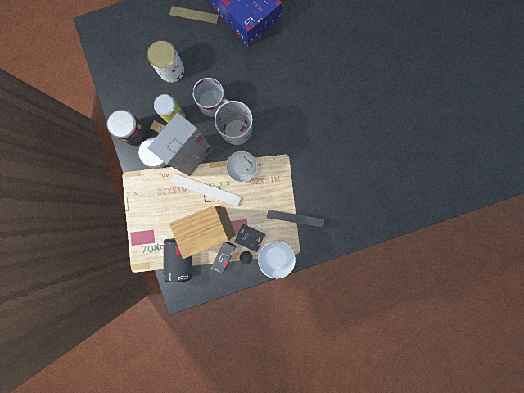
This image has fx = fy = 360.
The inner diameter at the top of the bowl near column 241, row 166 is 0.083 meters.
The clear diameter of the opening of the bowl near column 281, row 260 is 0.095 meters.
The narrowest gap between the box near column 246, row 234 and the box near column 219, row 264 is 0.009 meters.
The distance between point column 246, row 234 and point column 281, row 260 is 0.124 meters.
